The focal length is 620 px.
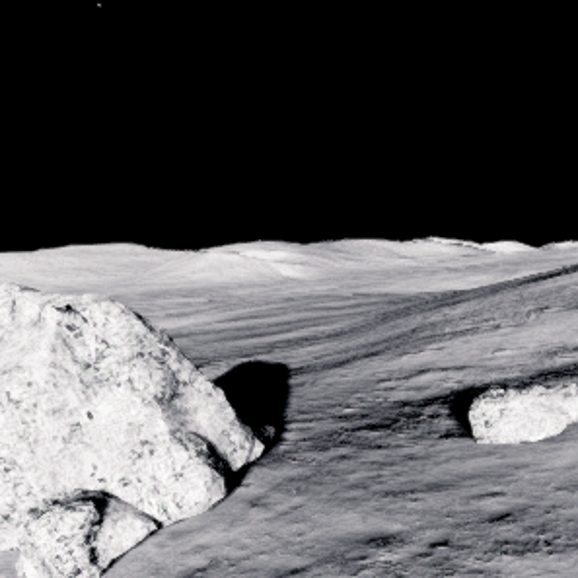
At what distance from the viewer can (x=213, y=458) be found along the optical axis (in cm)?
1443

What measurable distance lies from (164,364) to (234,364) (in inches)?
1262

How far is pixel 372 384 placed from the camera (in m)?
25.8

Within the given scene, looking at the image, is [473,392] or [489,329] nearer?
[473,392]

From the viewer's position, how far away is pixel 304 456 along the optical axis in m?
17.0

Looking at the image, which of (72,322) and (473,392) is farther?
(473,392)

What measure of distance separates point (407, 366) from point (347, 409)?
759 centimetres

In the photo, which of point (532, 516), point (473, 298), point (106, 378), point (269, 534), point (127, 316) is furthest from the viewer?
point (473, 298)

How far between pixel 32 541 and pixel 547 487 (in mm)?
10153

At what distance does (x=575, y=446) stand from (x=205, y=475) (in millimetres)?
8409

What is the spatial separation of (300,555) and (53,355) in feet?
23.1

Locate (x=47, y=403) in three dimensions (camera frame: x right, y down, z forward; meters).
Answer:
(-4.96, 2.51, 13.40)

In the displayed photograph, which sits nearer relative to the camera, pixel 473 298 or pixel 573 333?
pixel 573 333

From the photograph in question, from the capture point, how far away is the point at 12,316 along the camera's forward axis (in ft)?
53.9

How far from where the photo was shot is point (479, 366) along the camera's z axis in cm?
2440

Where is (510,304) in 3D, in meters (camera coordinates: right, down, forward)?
(14.88, 1.20, 40.75)

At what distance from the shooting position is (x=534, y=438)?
13.8 m

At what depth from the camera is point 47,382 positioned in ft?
44.6

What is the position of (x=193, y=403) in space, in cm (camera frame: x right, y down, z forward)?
(-231, 293, 1546)

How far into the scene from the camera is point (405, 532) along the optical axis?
10.4 meters

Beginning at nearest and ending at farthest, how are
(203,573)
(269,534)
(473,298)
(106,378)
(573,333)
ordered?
1. (203,573)
2. (269,534)
3. (106,378)
4. (573,333)
5. (473,298)

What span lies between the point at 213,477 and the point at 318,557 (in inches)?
161

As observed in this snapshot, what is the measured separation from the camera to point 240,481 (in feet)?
51.9
